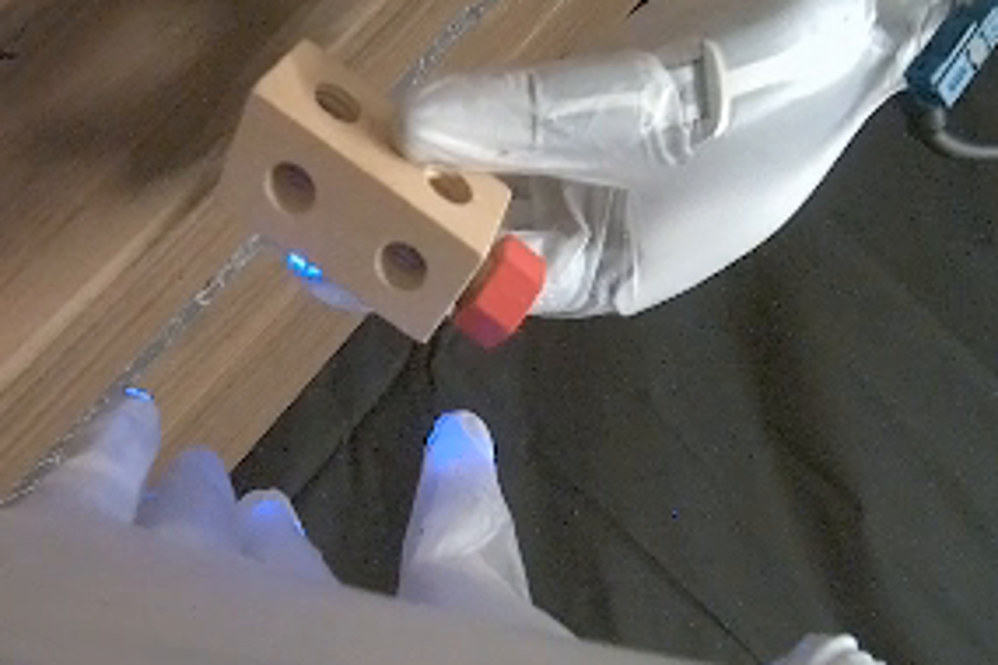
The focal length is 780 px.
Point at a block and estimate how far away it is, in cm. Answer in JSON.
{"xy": [376, 194], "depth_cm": 19.0}
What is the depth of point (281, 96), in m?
0.182
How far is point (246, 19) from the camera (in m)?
0.286
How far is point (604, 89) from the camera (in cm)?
19.8
